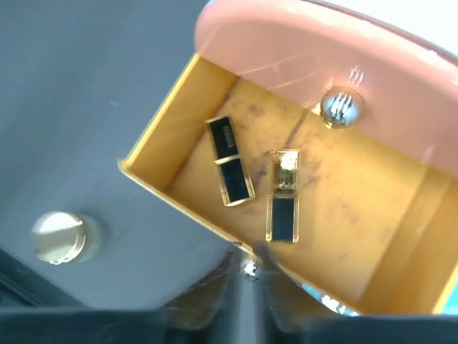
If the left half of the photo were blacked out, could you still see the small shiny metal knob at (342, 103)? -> yes
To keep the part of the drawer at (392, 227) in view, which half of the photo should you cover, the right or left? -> left
